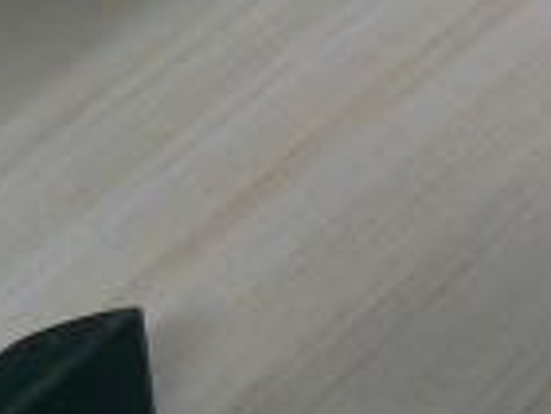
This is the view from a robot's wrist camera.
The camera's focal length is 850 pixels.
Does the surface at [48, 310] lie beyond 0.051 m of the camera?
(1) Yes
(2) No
1
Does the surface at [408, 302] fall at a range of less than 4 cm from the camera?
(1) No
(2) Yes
1
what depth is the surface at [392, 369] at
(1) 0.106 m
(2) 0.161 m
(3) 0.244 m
1
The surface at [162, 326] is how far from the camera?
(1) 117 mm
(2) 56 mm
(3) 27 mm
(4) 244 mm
1
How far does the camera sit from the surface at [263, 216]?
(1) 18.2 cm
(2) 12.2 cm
2
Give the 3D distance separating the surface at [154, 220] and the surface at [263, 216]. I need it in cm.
1.5 cm
